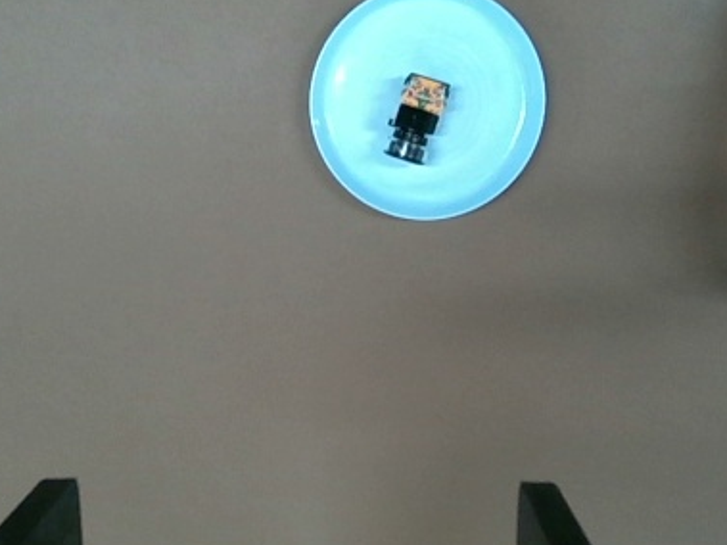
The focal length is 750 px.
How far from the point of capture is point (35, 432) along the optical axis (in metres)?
0.676

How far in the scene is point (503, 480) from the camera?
0.673m

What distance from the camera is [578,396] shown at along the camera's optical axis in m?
0.654

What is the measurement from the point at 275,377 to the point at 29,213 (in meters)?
0.255

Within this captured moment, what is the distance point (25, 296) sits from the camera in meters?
0.648

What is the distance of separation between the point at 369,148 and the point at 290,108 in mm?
73

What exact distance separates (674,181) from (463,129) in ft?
0.588

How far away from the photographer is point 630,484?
67.0cm

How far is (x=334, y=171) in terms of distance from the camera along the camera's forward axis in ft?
1.972

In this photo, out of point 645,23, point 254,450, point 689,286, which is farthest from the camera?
point 254,450

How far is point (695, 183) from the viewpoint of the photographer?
611 mm

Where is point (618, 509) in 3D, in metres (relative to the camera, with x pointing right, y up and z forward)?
(0.227, -0.211, 0.675)

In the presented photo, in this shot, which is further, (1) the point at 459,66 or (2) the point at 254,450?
(2) the point at 254,450

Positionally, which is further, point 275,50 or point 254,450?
point 254,450

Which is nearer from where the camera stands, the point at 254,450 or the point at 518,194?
the point at 518,194

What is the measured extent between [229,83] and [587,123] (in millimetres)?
295

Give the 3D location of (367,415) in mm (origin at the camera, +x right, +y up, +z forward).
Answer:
(3, -126, 663)

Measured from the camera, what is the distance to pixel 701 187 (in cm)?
61.2

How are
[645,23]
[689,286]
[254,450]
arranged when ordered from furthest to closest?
[254,450], [689,286], [645,23]

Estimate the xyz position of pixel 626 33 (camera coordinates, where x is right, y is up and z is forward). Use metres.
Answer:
(0.209, 0.190, 0.588)

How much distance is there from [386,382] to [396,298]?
0.076m

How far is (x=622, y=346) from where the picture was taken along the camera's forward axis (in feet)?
2.109

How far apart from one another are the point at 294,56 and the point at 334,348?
24.9 cm
